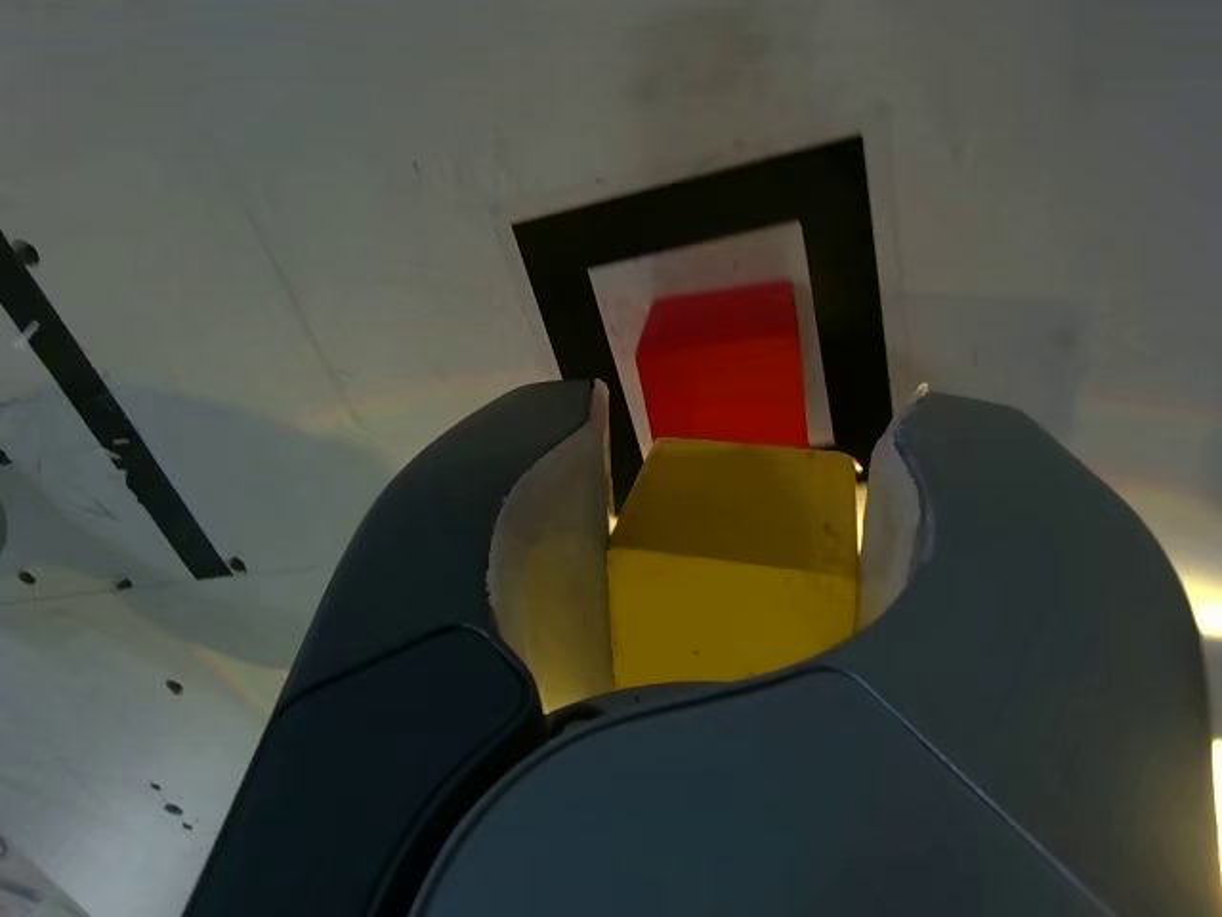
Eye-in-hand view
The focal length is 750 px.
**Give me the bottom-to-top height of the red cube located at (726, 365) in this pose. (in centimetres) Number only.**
4.2

